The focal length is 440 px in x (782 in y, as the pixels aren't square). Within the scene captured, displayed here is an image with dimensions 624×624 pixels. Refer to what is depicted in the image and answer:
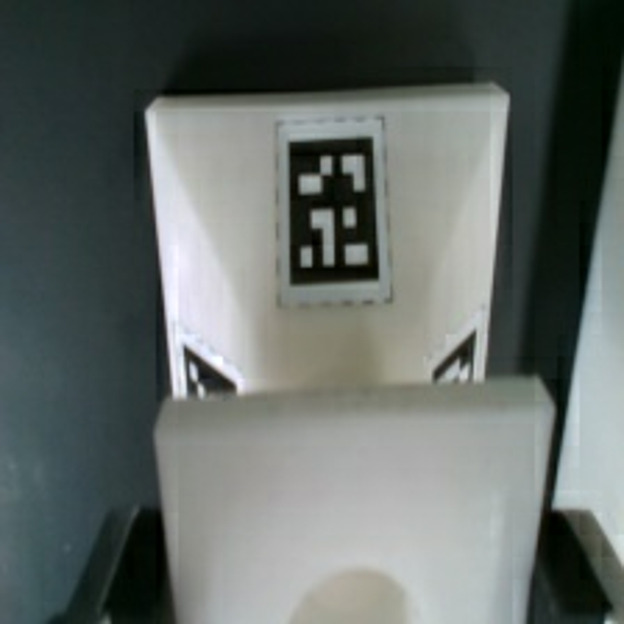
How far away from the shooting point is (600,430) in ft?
0.433

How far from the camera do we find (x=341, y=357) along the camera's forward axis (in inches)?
4.24

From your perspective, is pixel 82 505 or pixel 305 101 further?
pixel 82 505

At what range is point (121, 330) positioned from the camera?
12.4 cm

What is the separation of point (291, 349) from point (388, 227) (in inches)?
1.16

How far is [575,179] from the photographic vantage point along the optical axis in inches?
5.02

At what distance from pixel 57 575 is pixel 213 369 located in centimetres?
7.3

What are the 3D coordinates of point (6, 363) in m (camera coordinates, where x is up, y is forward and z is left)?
(-0.009, 0.123, 0.086)

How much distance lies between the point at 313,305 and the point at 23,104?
0.251 ft

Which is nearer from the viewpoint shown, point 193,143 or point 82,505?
point 193,143

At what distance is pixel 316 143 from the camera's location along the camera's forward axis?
0.107m

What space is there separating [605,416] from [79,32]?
154mm

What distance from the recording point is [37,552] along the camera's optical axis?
0.137 meters

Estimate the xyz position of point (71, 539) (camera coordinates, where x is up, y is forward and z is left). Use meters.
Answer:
(-0.040, 0.137, 0.076)

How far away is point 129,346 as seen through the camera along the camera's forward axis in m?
0.125

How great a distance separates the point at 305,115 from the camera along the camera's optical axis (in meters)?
0.107

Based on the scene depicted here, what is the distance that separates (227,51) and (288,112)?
0.061 ft

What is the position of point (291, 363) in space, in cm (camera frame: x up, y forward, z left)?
(-0.8, 10.8, 0.6)

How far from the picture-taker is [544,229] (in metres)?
0.130

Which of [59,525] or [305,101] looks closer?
[305,101]
